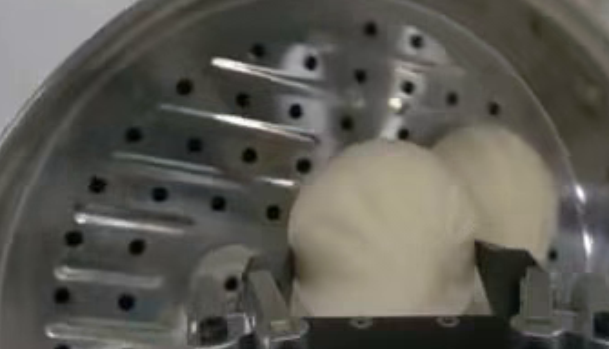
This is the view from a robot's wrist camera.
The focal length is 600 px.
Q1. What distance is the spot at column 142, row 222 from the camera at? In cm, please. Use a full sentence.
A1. The range from the camera to the spot at column 142, row 222 is 26 cm.

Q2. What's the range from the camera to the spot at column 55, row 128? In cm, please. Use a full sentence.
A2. The distance between the lens and the spot at column 55, row 128 is 24 cm.

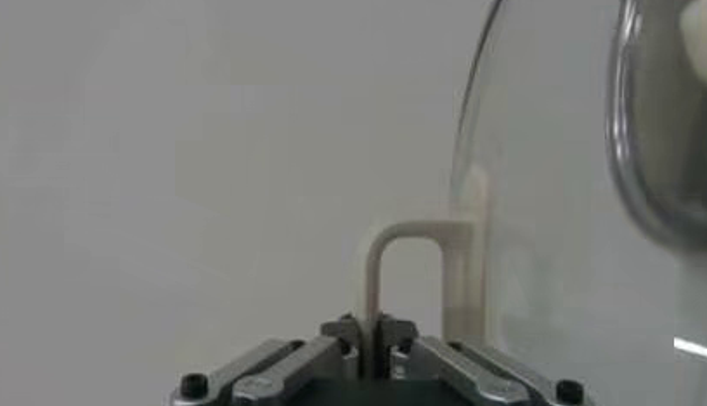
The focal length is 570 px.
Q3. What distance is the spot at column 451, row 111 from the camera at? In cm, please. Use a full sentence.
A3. The range from the camera to the spot at column 451, row 111 is 55 cm.

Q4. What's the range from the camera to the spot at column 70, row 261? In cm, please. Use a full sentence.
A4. The distance between the lens and the spot at column 70, row 261 is 57 cm.

